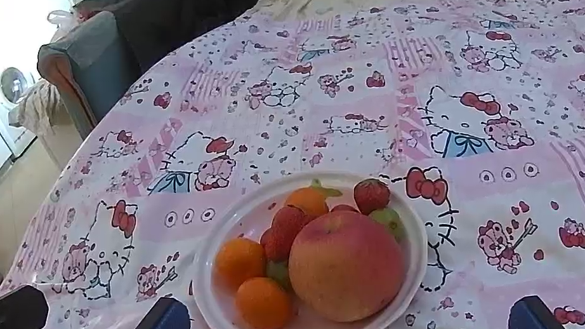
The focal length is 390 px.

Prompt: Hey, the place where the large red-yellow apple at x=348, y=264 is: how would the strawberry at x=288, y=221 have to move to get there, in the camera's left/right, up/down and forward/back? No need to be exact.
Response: 48 millimetres right / 24 millimetres down / 57 millimetres back

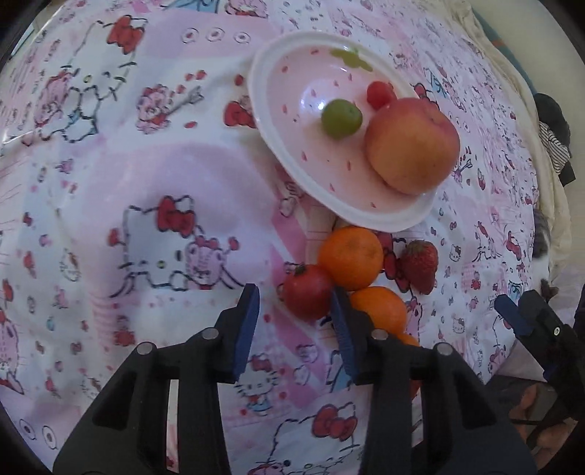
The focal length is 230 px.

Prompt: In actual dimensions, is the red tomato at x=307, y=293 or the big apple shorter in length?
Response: the red tomato

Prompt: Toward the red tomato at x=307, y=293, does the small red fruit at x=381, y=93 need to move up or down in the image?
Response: down

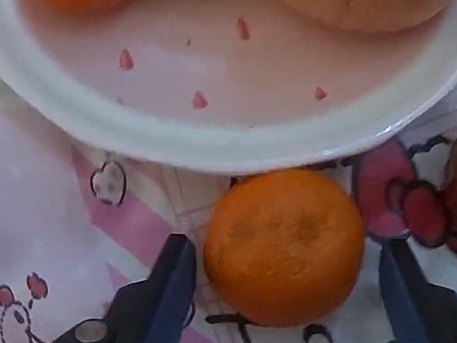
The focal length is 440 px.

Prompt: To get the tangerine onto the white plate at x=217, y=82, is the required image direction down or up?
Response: up

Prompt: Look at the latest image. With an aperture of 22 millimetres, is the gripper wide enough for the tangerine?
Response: no

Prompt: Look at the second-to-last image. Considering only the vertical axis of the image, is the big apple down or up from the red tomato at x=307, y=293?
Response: up

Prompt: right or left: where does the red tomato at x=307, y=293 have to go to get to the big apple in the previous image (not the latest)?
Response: right

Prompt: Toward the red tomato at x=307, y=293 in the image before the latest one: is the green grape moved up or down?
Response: down

